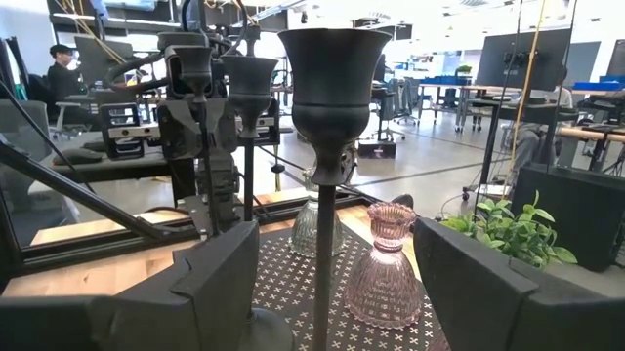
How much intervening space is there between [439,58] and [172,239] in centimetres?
558.7

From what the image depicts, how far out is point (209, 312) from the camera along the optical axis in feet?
0.208

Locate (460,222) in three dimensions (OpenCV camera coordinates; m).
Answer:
(0.227, 0.065, 0.470)

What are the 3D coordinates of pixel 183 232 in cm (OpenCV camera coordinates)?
(-25.4, 10.9, 64.4)

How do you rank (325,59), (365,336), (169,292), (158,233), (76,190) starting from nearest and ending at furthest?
(169,292)
(325,59)
(365,336)
(76,190)
(158,233)

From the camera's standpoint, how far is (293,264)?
1.132 feet

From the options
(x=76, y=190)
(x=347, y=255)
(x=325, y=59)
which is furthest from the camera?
(x=76, y=190)

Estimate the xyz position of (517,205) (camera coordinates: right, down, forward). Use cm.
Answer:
(153.6, 19.2, 230.7)

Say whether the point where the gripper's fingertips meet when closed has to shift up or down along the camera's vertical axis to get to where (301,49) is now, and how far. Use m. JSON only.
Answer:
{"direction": "up", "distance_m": 0.054}

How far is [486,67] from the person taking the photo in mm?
2824

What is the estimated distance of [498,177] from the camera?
3379 mm

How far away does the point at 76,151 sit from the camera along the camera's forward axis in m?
0.987

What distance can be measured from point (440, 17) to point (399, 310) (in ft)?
19.049

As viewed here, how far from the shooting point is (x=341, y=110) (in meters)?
0.089

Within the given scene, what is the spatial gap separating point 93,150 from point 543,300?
1293 mm

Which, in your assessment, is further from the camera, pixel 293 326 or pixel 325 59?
pixel 293 326

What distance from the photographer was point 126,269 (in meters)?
0.555

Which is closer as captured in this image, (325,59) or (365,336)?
(325,59)

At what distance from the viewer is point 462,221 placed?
0.469m

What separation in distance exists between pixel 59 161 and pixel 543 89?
2967 mm

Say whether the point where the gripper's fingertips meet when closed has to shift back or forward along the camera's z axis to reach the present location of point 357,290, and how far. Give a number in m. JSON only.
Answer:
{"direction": "forward", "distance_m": 0.162}

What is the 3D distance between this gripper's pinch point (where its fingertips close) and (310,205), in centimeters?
26.4

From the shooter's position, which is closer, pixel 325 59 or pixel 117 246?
pixel 325 59

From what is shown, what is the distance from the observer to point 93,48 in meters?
3.415

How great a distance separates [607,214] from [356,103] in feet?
8.253

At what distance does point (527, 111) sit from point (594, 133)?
1.454 ft

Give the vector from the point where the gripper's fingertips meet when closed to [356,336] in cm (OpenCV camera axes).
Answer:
(2.8, 10.7, 14.2)
